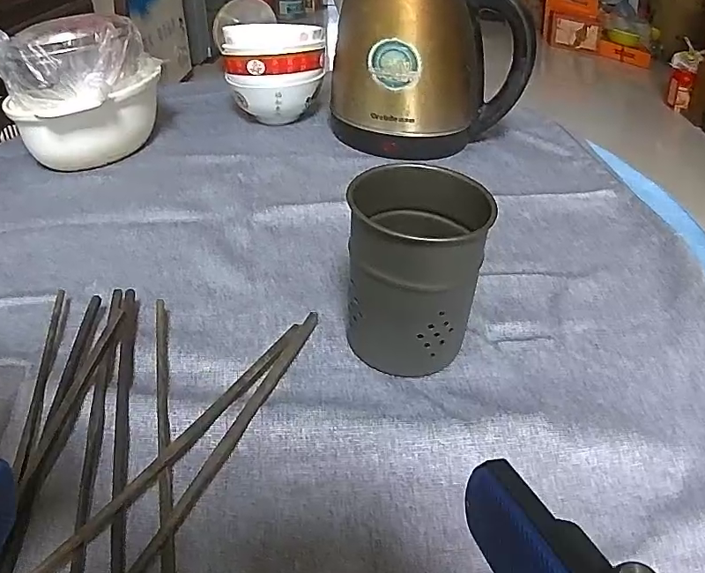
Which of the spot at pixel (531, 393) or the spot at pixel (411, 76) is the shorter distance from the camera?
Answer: Closer: the spot at pixel (531, 393)
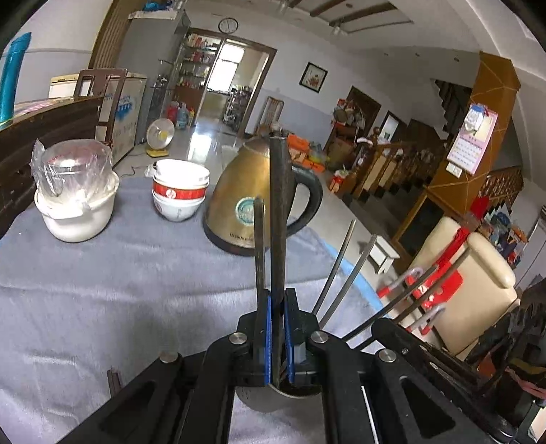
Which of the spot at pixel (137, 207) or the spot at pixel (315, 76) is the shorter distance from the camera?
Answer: Closer: the spot at pixel (137, 207)
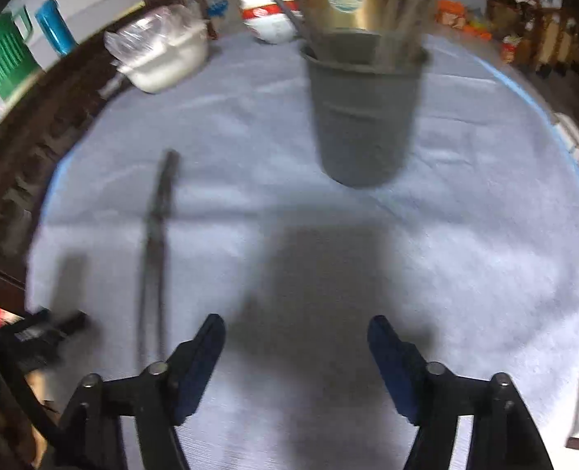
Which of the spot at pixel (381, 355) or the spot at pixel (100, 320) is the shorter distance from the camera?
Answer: Closer: the spot at pixel (381, 355)
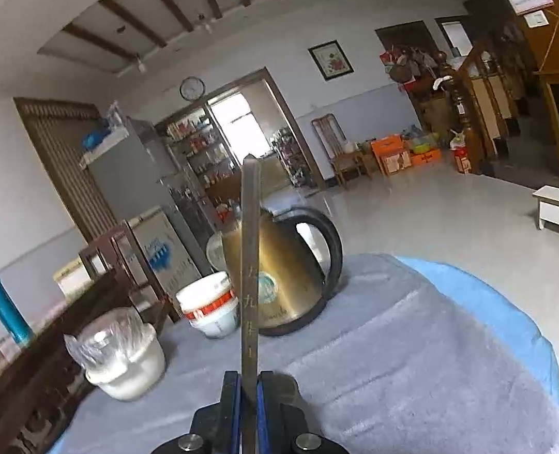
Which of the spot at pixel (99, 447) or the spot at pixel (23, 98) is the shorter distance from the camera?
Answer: Closer: the spot at pixel (99, 447)
